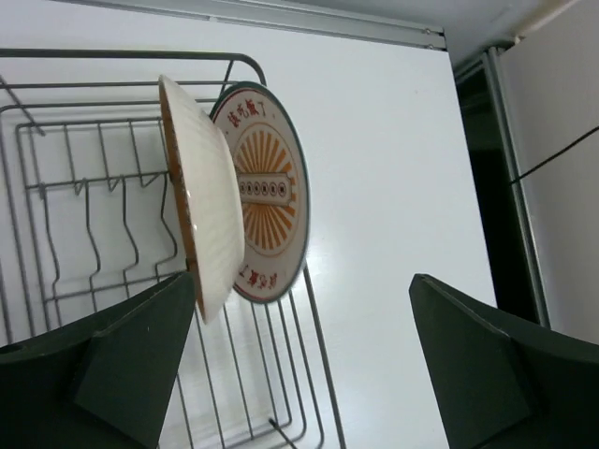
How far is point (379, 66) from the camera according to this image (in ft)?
1.839

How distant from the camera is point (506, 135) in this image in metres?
0.760

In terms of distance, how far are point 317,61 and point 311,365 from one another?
40.9cm

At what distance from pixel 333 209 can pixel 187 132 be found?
0.955 feet

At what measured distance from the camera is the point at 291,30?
52.2cm

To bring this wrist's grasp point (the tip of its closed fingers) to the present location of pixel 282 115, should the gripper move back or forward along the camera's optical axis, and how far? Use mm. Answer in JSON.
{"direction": "forward", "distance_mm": 131}

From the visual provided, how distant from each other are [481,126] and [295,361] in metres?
0.671

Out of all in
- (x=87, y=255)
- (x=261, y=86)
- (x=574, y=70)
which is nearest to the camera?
(x=261, y=86)

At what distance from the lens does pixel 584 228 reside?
2.176 feet

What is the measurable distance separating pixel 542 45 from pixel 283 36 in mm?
528

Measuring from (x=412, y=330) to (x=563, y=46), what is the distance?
1.947 feet

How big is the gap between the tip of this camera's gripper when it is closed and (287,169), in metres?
0.151

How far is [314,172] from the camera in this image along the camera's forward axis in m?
0.488

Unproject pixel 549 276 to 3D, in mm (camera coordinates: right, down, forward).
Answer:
(486, 95, 728)

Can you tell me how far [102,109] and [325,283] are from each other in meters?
0.325

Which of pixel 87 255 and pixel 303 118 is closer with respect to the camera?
pixel 87 255

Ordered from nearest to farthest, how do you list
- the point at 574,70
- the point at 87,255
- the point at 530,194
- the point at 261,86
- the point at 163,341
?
the point at 163,341, the point at 261,86, the point at 87,255, the point at 574,70, the point at 530,194

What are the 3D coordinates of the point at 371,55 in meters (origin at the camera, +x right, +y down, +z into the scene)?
(0.098, -0.264, 0.557)

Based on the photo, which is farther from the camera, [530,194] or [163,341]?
[530,194]

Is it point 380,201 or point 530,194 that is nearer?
point 380,201

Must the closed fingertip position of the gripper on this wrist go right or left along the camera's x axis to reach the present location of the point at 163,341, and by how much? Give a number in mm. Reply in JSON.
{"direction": "left", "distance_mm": 43}

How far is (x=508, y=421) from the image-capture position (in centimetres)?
7.9

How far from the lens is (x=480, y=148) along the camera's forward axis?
0.814m

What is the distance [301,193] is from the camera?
0.272 m

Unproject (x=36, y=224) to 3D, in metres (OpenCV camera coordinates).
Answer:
(-0.266, -0.005, 0.358)

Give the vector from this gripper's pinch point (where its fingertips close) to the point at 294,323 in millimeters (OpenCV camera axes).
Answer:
(-12, 93, 298)

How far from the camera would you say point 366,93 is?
0.543 metres
